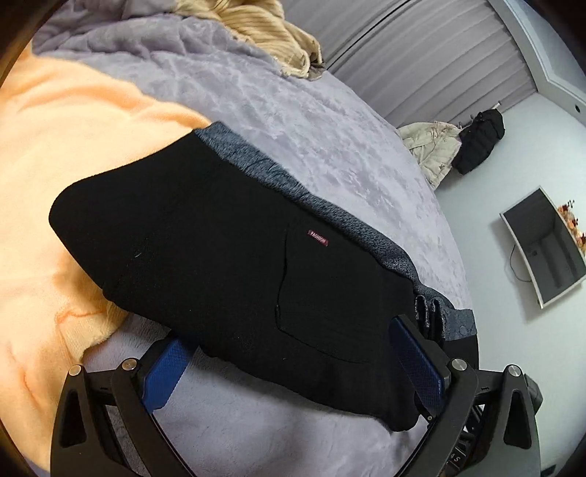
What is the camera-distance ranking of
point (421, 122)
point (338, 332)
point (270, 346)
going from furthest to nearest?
point (421, 122) > point (338, 332) > point (270, 346)

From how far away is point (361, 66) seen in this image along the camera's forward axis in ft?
4.13

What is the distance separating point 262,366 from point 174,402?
0.182 ft

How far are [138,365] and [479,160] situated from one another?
217.6 centimetres

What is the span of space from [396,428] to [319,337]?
5.73 inches

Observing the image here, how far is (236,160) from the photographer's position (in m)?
0.18

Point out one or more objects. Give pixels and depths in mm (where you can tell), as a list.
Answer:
- small red label (318, 239): 200 mm
- orange blanket (55, 165)
- monitor (542, 246)

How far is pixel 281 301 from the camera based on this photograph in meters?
0.15

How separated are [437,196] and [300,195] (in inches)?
79.63

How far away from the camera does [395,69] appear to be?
1.22 meters

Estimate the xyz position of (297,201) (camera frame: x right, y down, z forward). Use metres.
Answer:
(0.002, -0.044, 0.202)

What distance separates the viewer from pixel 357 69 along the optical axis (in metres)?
1.28

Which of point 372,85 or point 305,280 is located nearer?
point 305,280

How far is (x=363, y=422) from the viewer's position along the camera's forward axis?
149mm

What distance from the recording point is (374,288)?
0.22 m

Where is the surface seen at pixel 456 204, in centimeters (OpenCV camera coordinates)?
(134.6, -38.4, 151.4)

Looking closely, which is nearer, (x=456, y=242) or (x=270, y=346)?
(x=270, y=346)

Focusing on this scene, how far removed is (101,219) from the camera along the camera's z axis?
0.311 ft
